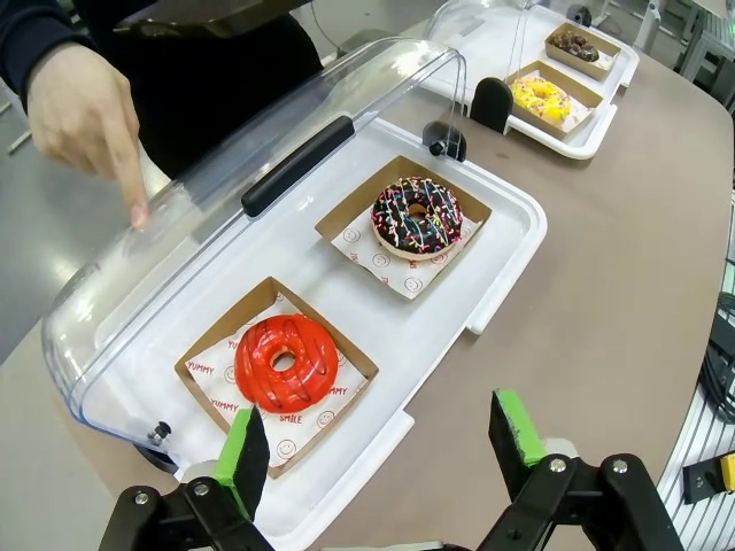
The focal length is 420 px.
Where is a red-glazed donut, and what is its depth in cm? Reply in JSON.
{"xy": [294, 389], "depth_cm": 33.8}
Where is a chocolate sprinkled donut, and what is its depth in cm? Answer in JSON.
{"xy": [430, 232], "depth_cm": 41.3}
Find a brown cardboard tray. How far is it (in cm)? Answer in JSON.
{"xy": [264, 293], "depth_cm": 39.7}
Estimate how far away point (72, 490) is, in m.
0.32
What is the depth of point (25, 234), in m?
1.69
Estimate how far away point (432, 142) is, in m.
0.45
